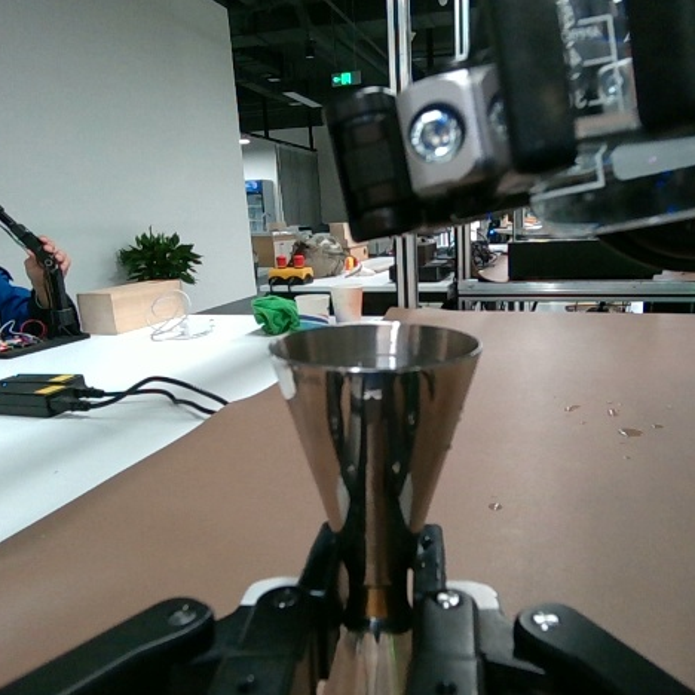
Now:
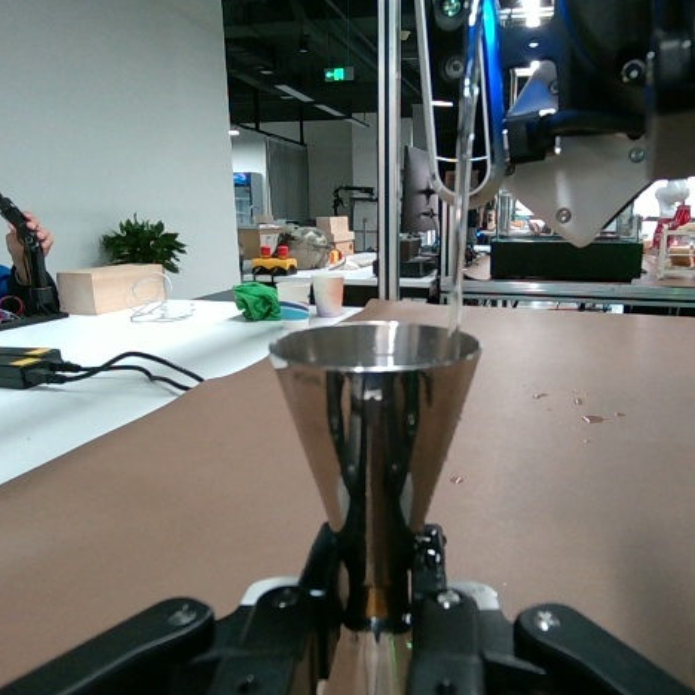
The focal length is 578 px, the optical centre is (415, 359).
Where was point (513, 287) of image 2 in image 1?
[530, 288]
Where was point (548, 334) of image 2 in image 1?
[574, 339]
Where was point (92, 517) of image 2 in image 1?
[124, 559]
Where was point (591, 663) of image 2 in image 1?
on the gripper
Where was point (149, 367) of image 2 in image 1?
[172, 390]
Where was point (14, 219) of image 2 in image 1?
[30, 244]
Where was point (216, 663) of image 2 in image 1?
on the gripper
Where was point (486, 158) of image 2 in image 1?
moved
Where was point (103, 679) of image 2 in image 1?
on the gripper
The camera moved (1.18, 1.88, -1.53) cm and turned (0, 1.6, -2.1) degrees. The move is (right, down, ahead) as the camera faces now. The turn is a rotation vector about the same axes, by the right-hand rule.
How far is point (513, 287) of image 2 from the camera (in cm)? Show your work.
In image 1: (530, 288)
Lens distortion: small
Without the rotation = (530, 288) rotated by (0, -1.6, 2.1) degrees = (516, 292)
Disparity in y = 292 − 287 = 5 px, too small to triangulate
Depth by eye ≈ 184.1 cm
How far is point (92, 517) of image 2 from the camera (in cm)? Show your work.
In image 1: (124, 559)
Lens distortion: small
Without the rotation = (124, 559) rotated by (0, -1.6, 2.1) degrees = (96, 551)
Disparity in y = 551 − 517 = 34 px
Pixels from centre = 551 − 359 = 192 px
Depth = (focal length × move down − pixels from centre × move ahead) ÷ disparity = (578 × 1.88 − 192 × (-1.53)) ÷ 34 = (1086.64 − (-293.76)) ÷ 34 = 1380.4 ÷ 34 = 40.6 cm
